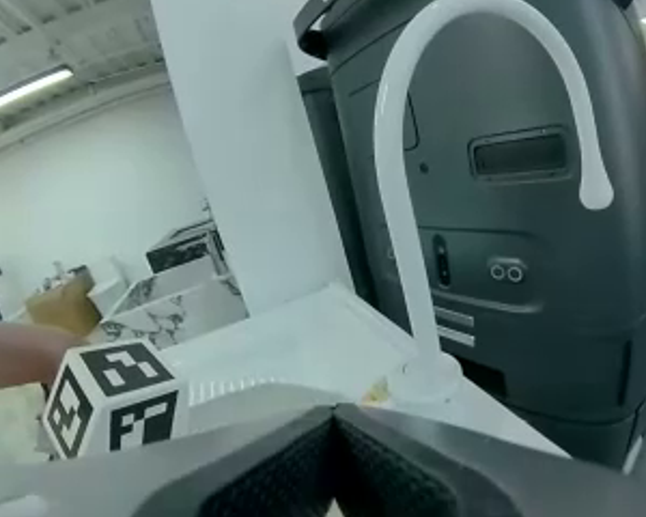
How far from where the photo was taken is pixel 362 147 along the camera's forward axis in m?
0.589

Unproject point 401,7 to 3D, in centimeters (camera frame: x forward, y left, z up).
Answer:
(37.7, -10.8, 35.2)

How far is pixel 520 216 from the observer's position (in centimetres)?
37.3

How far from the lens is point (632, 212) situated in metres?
0.278

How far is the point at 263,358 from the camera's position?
0.525 metres

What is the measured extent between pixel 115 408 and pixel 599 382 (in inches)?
21.59

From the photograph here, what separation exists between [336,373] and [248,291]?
321mm

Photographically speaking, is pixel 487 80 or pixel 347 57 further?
pixel 347 57

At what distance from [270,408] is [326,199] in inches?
16.44

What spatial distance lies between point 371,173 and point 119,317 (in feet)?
2.617

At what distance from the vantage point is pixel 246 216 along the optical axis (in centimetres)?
66.2

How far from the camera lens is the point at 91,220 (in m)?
3.431

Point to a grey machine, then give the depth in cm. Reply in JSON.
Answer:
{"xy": [511, 166], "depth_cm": 35.8}

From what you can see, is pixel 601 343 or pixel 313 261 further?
pixel 313 261

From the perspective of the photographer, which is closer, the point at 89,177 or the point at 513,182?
the point at 513,182

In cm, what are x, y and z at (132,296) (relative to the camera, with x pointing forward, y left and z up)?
(111.0, 70.5, -14.3)

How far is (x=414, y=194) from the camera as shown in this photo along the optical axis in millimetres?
512

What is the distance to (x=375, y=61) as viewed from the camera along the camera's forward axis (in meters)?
0.461
